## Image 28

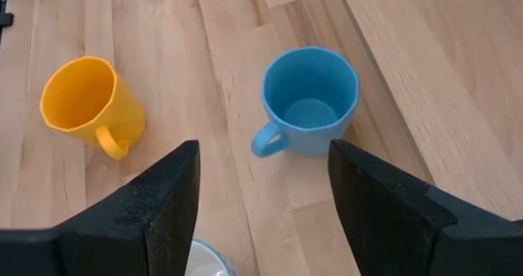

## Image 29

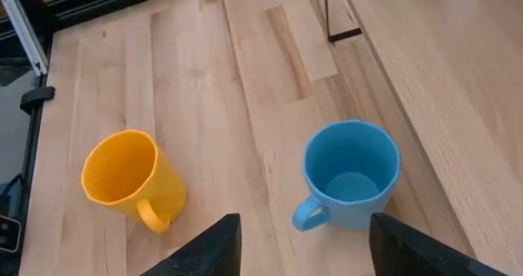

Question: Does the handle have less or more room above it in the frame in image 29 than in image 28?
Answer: more

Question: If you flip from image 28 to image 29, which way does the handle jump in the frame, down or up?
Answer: down

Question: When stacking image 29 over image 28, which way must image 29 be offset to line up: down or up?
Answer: up

